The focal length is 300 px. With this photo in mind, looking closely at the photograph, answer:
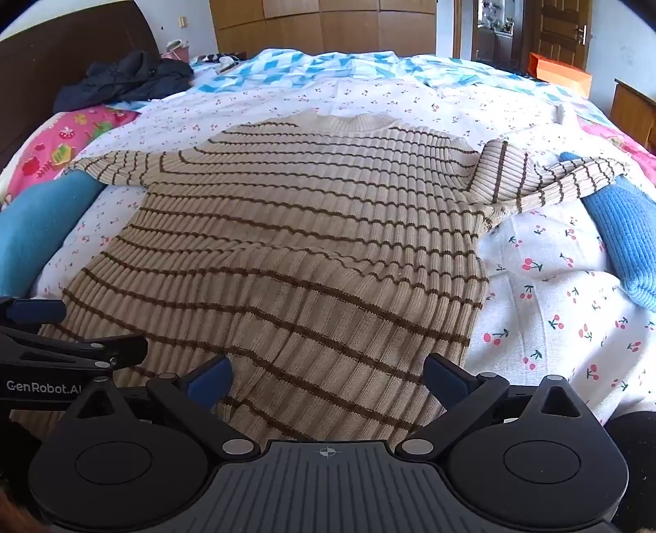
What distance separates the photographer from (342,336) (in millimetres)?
171

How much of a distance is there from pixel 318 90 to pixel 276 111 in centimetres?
9.7

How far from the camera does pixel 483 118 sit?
427 millimetres

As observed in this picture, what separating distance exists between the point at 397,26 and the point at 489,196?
2229 millimetres

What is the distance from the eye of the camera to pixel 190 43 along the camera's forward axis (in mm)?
1477

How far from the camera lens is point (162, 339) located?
19.0 cm

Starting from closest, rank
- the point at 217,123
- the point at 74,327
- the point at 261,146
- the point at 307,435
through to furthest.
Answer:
the point at 307,435, the point at 74,327, the point at 261,146, the point at 217,123

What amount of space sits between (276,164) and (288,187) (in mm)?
63

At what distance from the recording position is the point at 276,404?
6.25 inches

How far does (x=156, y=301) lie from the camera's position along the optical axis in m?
0.210

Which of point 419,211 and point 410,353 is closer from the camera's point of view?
point 410,353

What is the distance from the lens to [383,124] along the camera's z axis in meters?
0.386

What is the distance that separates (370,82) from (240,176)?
39.3cm

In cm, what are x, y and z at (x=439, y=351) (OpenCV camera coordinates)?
(6.3, 3.9, 16.3)

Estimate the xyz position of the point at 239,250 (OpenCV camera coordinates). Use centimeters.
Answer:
(-6.5, -2.3, 21.6)

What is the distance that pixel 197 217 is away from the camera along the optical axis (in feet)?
0.914

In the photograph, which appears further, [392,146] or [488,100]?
[488,100]

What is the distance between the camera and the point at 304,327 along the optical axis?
0.581 ft

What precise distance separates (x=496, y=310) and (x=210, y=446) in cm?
20.0

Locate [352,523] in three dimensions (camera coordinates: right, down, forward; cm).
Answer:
(0.4, 3.8, 3.7)

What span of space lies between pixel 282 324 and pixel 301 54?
114.3 centimetres

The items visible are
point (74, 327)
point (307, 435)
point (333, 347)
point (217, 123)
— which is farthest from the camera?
point (217, 123)
